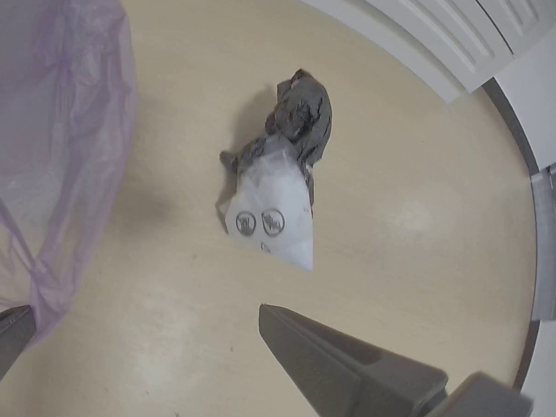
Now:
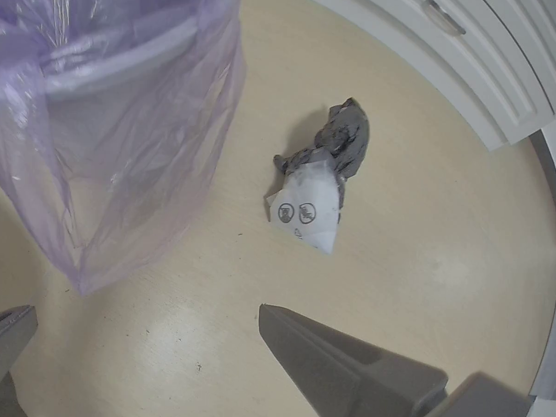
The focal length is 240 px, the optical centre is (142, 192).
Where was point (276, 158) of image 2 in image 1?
[223, 156]
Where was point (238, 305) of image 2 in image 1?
[208, 340]
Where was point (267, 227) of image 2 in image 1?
[227, 241]
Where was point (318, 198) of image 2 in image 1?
[283, 199]
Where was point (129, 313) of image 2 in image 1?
[80, 373]
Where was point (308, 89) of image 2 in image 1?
[248, 69]
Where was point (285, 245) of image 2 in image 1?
[251, 258]
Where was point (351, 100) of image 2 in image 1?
[301, 72]
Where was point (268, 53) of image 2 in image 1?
[197, 36]
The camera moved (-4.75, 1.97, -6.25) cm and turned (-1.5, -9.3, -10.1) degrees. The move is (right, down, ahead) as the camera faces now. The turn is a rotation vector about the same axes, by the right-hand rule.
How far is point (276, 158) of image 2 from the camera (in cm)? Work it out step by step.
Same point in image 1: (223, 156)
Lens distortion: too large to triangulate
Estimated depth ~ 32.3 cm
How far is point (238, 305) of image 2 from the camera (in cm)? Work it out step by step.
Same point in image 1: (208, 340)
Lens distortion: too large to triangulate
Estimated depth ~ 28.6 cm
